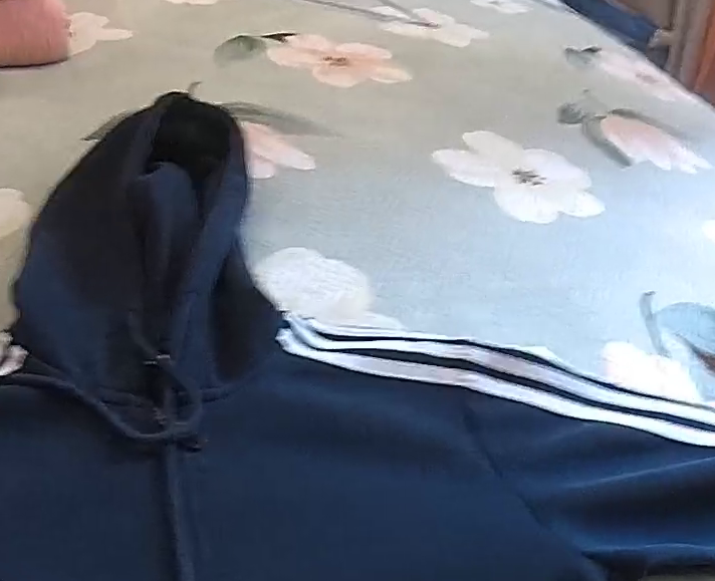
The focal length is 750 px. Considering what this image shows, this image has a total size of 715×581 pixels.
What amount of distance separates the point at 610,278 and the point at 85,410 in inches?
19.10

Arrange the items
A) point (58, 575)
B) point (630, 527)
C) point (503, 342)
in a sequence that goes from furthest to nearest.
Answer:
point (503, 342) > point (630, 527) > point (58, 575)

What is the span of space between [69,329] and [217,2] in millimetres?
865

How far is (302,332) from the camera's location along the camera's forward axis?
527mm

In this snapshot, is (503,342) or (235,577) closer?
(235,577)

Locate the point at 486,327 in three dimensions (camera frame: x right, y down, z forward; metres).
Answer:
(0.102, 0.027, 0.589)

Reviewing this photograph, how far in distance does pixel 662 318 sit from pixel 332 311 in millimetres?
309

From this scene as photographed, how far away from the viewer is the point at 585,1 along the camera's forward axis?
188.0cm

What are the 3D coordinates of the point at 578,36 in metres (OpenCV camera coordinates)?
(0.449, -0.514, 1.405)

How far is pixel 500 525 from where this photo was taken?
0.42 metres

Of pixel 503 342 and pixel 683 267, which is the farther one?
pixel 683 267

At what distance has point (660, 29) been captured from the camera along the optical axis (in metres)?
1.85

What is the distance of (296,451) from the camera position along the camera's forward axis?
1.433 ft

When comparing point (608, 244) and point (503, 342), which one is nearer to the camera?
point (503, 342)

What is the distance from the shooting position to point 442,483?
0.44m

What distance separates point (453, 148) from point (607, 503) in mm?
501

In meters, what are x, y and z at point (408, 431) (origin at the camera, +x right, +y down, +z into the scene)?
(0.032, 0.087, 0.462)

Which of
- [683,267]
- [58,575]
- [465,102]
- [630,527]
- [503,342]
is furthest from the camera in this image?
[465,102]

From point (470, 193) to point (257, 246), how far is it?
0.25 metres

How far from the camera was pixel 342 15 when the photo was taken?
3.971 feet

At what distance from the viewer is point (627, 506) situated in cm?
44.2

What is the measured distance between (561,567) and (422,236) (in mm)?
354

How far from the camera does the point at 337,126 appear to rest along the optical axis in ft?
2.75
